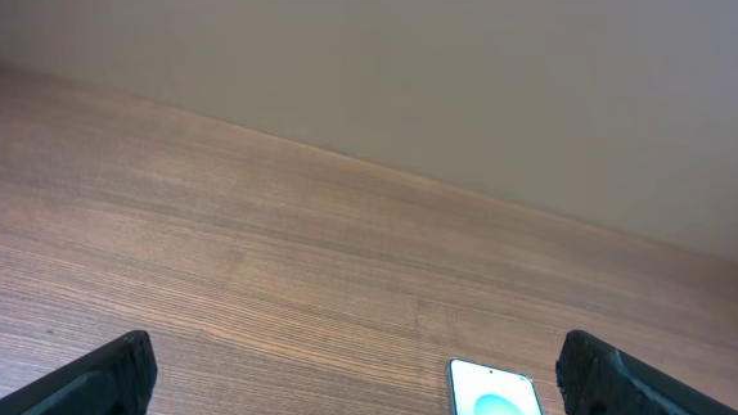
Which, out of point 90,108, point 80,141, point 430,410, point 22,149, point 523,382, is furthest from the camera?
point 90,108

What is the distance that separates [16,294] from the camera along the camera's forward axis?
0.28 metres

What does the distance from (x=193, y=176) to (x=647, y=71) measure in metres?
0.59

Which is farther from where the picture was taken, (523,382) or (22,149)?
(22,149)

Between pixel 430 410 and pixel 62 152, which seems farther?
pixel 62 152

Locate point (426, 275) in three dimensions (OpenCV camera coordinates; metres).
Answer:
(0.058, 0.069, 0.427)

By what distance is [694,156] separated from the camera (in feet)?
2.01

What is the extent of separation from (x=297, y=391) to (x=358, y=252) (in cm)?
17.5

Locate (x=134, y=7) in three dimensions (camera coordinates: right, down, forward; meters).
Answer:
(-0.313, -0.267, 0.542)

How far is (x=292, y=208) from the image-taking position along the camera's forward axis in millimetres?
465

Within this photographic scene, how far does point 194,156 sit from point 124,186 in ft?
0.35

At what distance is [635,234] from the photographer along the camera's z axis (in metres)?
0.68

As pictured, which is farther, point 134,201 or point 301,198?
point 301,198

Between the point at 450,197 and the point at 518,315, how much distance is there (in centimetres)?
23.0

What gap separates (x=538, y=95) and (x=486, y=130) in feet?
0.27

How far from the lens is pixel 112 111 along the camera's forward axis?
0.54 metres

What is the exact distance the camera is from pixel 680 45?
21.28 inches

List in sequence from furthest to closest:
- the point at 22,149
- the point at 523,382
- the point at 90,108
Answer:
the point at 90,108 > the point at 22,149 > the point at 523,382

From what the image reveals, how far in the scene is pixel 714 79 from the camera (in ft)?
1.83

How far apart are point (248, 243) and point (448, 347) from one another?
203 mm

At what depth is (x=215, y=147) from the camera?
53.9cm

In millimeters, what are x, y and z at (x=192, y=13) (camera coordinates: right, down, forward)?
(-235, -258, 544)

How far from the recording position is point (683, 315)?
19.75 inches
